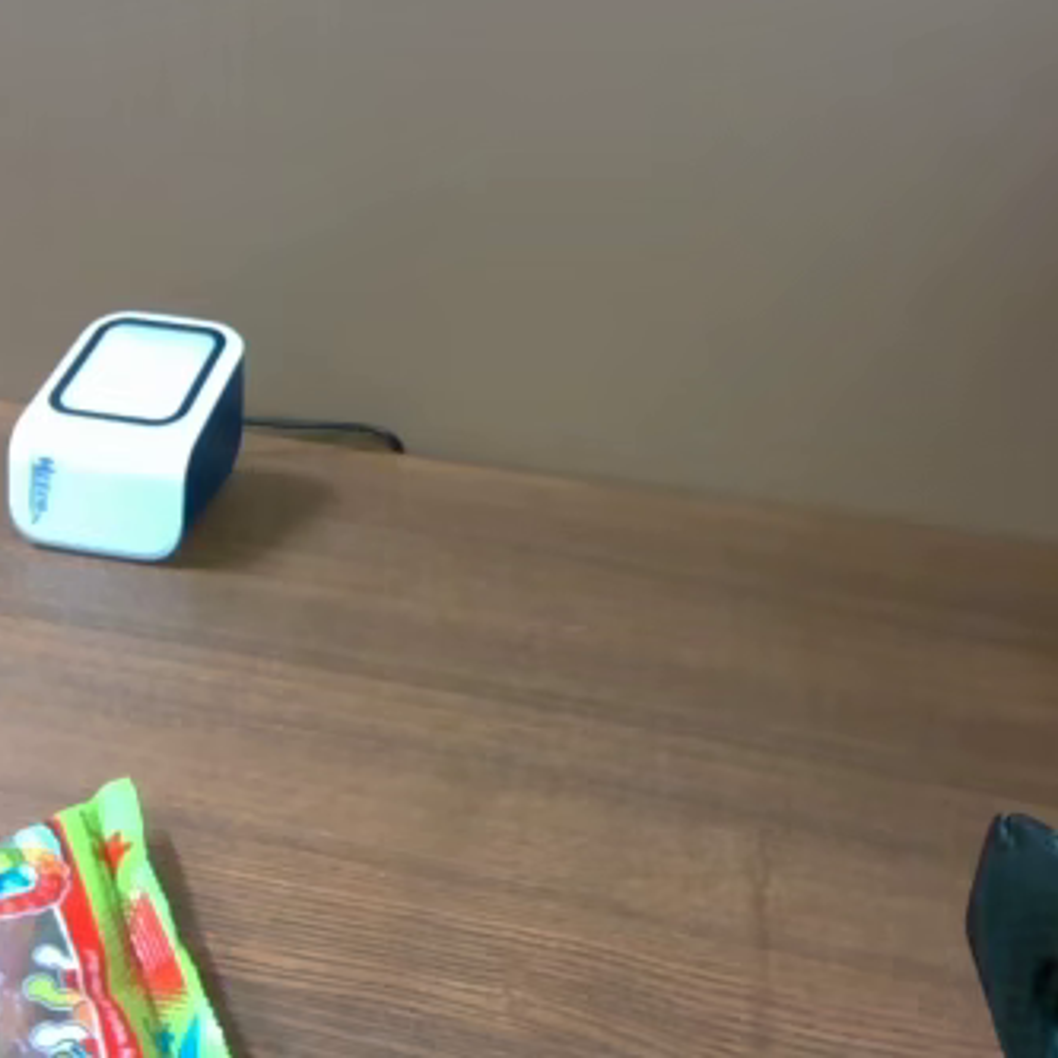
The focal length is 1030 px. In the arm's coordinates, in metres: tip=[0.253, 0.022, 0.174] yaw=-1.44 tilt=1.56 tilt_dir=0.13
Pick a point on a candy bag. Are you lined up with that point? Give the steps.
Candy bag: pixel (81, 980)
Where the gripper would land if lowered straight down: below the picture
Gap right in the picture ~ -0.087 m
Gap up in the picture ~ 0.108 m
Picture right, in the arm's axes = (cos(yaw), sin(yaw)) = (cos(-1.44), sin(-1.44)) = (0.130, -0.991)
Picture up, in the arm's axes = (-sin(yaw), cos(yaw)) = (0.991, 0.130)
Move = gap right * picture right + gap up * picture up = -0.087 * (0.130, -0.991) + 0.108 * (0.991, 0.130) = (0.096, 0.100) m
Target = tip + move = (0.253, 0.022) + (0.096, 0.100) = (0.349, 0.122) m
Length of the move = sqrt(0.096**2 + 0.100**2) = 0.139 m
Lined up (within 0.02 m)? 0.139 >= 0.02, so no
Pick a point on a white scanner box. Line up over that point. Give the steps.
White scanner box: pixel (122, 452)
Where the gripper would land if lowered straight down: below the picture
Gap right in the picture ~ -0.160 m
Gap up in the picture ~ 0.372 m
Picture right, in the arm's axes = (cos(yaw), sin(yaw)) = (cos(-1.44), sin(-1.44)) = (0.130, -0.991)
Picture up, in the arm's axes = (-sin(yaw), cos(yaw)) = (0.991, 0.130)
Move = gap right * picture right + gap up * picture up = -0.160 * (0.130, -0.991) + 0.372 * (0.991, 0.130) = (0.348, 0.207) m
Target = tip + move = (0.253, 0.022) + (0.348, 0.207) = (0.601, 0.229) m
Length of the move = sqrt(0.348**2 + 0.207**2) = 0.405 m
Already lined up (within 0.02 m)? 0.405 >= 0.02, so no
